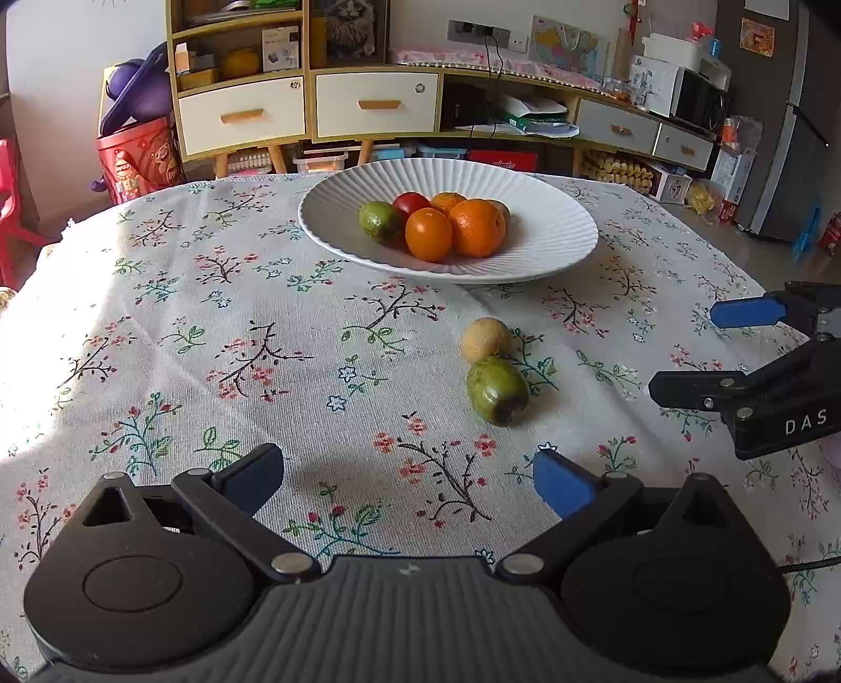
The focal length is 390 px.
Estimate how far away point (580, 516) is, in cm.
7.4
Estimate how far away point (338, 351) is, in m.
0.201
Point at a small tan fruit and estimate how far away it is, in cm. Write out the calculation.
Pixel: (485, 339)
Endpoints: (460, 347), (509, 329)
Apparent span = √((509 - 460)² + (347 - 329)²) = 52 px
Actual span ≈ 2.6 cm
Distance from the camera = focal length × actual span / apparent span = 390 × 2.6 / 52 = 19.5 cm
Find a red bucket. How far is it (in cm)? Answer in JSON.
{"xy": [140, 158], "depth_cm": 81.2}
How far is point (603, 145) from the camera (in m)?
1.207
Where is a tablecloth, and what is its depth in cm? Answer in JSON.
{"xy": [211, 326], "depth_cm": 20.7}
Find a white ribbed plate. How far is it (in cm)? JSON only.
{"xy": [552, 247], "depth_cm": 24.2}
